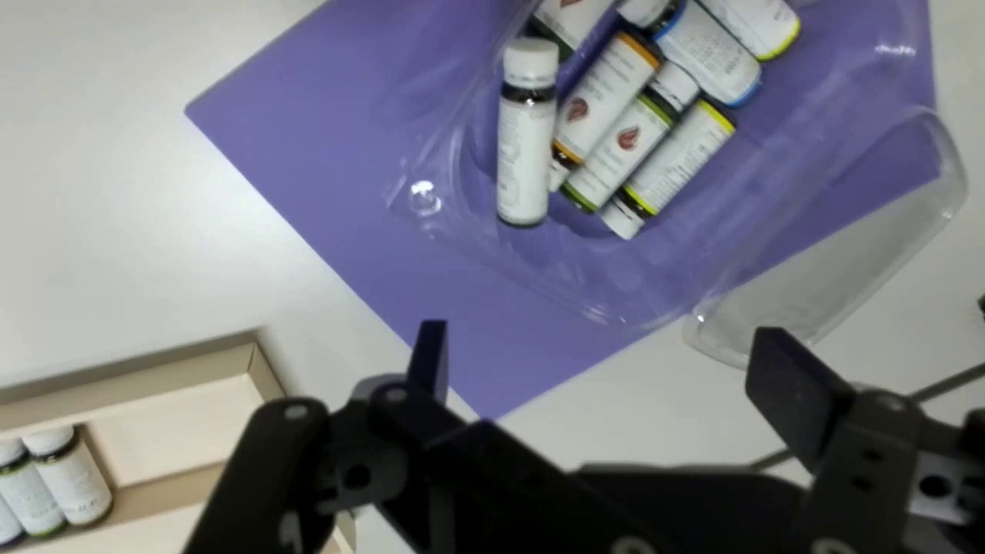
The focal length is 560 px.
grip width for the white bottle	2cm.
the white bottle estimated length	8cm.
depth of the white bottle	24cm.
